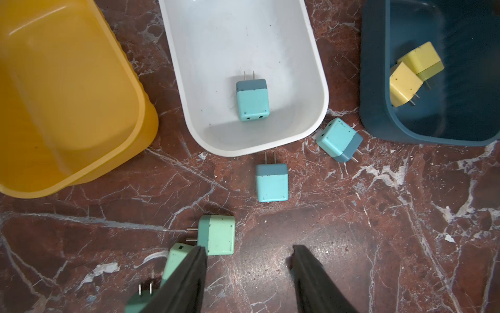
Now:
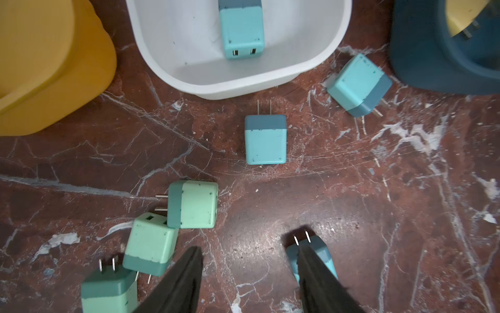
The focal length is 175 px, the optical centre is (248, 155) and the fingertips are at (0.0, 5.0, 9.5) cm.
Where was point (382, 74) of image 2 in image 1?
[355, 133]
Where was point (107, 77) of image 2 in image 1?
[152, 137]
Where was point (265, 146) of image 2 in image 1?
[272, 188]
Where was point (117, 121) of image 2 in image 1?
[155, 168]
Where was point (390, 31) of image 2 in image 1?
[359, 99]
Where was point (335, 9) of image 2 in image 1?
[318, 93]
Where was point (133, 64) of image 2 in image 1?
[169, 125]
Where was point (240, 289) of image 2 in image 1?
[253, 308]
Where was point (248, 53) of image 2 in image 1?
[257, 118]
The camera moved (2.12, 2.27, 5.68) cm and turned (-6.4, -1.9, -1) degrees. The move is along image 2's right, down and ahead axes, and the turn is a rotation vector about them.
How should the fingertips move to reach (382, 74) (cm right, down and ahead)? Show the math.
Same point in image 1: (355, 133)
Lens distortion: small, but non-square pixels can throw off triangulation
Depth by eye ≈ 17.4 cm
Right of the camera ≈ 13.3 cm
Down from the camera ≈ -7.5 cm
Offset = (right, down, depth) - fingertips = (13.3, -7.5, 17.4) - (0.0, 5.0, 9.5) = (13.3, -12.5, 7.9) cm
Between the fingers? no
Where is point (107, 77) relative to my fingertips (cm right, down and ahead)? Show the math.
Same point in image 1: (152, 137)
Lens distortion: small
Without the rotation = (152, 137) rotated by (6.4, 1.9, 1) degrees = (158, 116)
Disparity in x = 158 - 107 = 51 px
Pixels from centre = 158 - 248 = -90 px
Depth = (focal length · move right - pixels from centre · move ahead) / disparity = (175 · 2.12 - (-90) · 5.68) / 51 = (371 - (-511.2)) / 51 = 882.2 / 51 = 17.3 cm
Right of the camera ≈ -14.0 cm
Down from the camera ≈ -7.2 cm
Offset = (right, down, depth) - fingertips = (-14.0, -7.2, 17.3) - (0.0, 5.0, 9.5) = (-14.0, -12.2, 7.8) cm
Between the fingers? no
